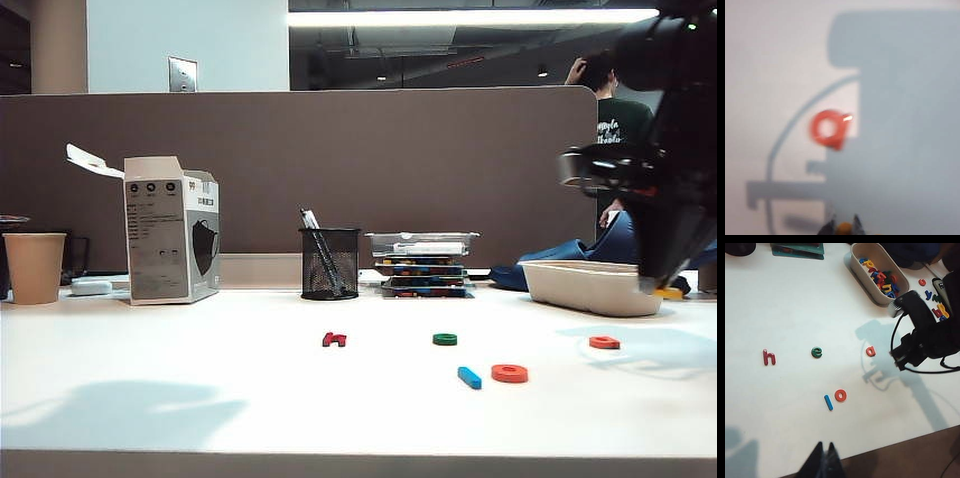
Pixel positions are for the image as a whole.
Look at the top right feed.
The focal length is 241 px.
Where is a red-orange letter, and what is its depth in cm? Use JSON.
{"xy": [830, 129], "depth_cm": 14.3}
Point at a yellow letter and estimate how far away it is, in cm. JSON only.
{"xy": [844, 234], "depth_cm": 9.8}
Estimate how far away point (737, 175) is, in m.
0.153
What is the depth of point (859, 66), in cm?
13.7
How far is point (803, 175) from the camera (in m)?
0.151
